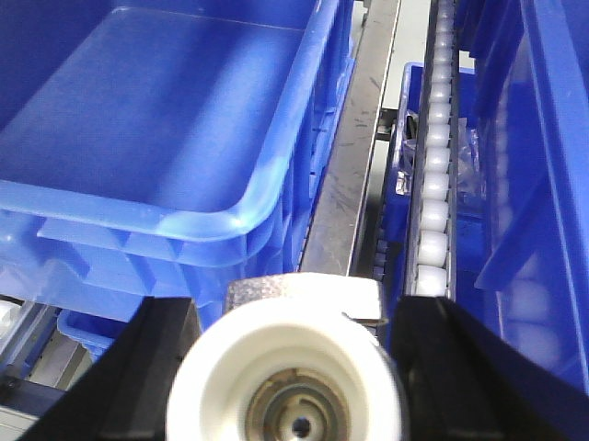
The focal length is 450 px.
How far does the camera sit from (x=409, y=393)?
0.297 feet

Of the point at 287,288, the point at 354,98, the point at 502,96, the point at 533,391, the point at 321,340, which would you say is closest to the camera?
the point at 533,391

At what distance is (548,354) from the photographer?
215 millimetres

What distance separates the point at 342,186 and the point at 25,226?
0.822 feet

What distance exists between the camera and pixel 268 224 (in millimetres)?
232

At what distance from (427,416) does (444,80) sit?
0.518 m

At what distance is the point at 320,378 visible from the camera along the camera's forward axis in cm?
9.6

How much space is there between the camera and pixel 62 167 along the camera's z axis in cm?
44.2

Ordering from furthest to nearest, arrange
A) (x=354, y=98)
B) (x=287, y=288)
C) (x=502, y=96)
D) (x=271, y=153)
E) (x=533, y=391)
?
(x=354, y=98), (x=502, y=96), (x=271, y=153), (x=287, y=288), (x=533, y=391)

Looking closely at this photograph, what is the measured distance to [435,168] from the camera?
0.450 meters

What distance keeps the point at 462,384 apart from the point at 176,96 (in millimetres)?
481

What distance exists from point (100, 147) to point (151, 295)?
0.241 meters

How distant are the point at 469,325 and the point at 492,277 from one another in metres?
0.265

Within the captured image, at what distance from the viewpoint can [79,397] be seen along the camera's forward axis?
74mm

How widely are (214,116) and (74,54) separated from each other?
0.206 metres

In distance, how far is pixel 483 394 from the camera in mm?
76

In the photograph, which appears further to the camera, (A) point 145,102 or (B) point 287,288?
(A) point 145,102

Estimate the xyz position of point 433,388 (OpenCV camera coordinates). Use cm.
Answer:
(2.3, 3.0, 7.7)

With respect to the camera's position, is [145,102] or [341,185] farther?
[145,102]

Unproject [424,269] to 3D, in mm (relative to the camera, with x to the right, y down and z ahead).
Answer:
(108, 53, 381)

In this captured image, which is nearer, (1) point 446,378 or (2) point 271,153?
(1) point 446,378

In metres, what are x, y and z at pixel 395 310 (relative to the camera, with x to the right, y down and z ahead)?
(0.023, 0.024, 0.104)

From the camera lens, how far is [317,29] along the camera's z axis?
30.3 cm
